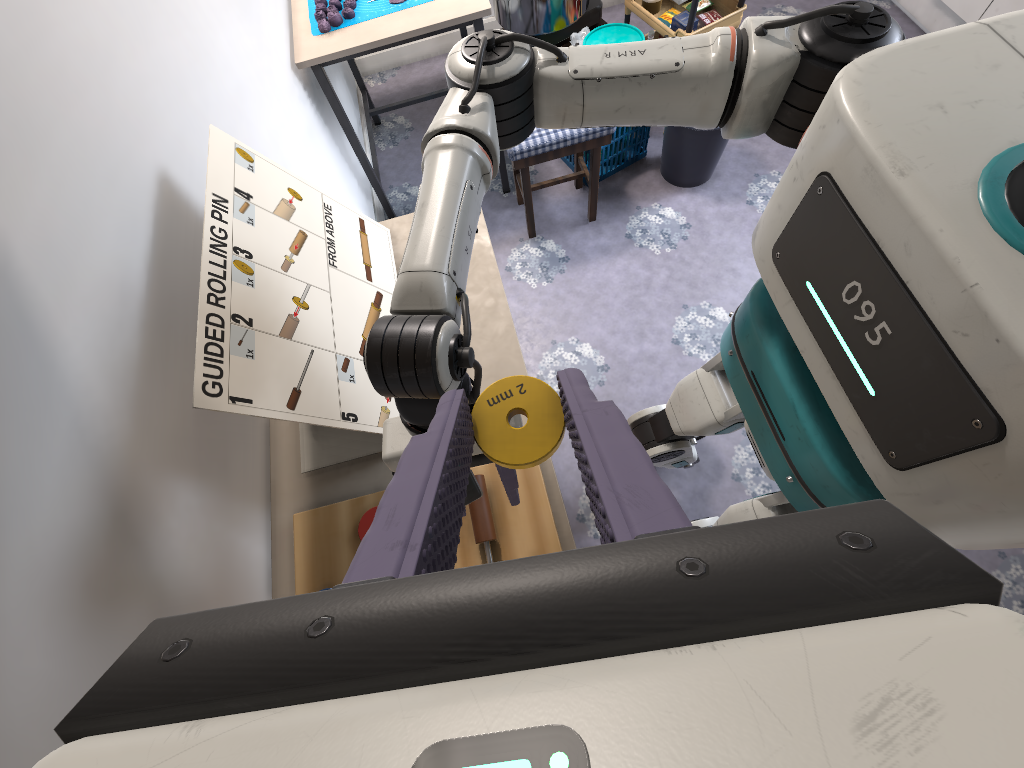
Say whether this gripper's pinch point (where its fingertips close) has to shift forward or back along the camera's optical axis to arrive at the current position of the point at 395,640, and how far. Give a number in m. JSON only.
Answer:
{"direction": "back", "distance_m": 0.143}

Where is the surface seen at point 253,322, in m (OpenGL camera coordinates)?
(-0.302, 0.072, -0.523)

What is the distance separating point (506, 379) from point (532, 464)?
0.043 metres

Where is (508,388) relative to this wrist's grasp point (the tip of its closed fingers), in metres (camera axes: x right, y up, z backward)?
(-0.003, 0.007, -0.004)

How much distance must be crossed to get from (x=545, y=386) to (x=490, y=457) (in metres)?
0.042

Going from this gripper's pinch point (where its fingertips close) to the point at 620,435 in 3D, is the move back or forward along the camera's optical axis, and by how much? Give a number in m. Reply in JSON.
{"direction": "back", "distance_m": 0.075}

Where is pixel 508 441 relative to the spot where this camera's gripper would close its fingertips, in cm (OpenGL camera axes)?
(-0.3, -1.7, 0.6)

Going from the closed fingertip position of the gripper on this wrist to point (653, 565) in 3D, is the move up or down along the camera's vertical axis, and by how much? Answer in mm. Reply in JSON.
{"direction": "down", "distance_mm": 19}

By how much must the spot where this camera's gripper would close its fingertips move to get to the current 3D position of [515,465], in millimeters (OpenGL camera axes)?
(0, -27, 11)

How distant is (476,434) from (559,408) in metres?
0.040

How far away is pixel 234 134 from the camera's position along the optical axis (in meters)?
0.860

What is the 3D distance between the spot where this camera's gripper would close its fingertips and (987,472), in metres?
0.277

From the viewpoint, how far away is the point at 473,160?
1.264 feet

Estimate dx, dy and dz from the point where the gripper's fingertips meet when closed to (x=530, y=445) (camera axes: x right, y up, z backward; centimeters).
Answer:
(0.7, -1.9, 0.8)

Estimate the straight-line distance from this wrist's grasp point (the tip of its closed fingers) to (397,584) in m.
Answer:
0.136

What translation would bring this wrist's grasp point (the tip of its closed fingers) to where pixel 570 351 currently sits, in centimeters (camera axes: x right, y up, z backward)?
(21.2, 12.7, -142.2)

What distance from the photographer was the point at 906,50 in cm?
29.9

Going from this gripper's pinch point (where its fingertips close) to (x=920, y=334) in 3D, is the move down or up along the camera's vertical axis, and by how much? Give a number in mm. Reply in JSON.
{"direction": "up", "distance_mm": 39}

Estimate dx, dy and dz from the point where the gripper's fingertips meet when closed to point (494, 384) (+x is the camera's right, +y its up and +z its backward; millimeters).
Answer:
(-10, 9, -6)

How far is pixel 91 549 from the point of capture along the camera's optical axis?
1.305 ft
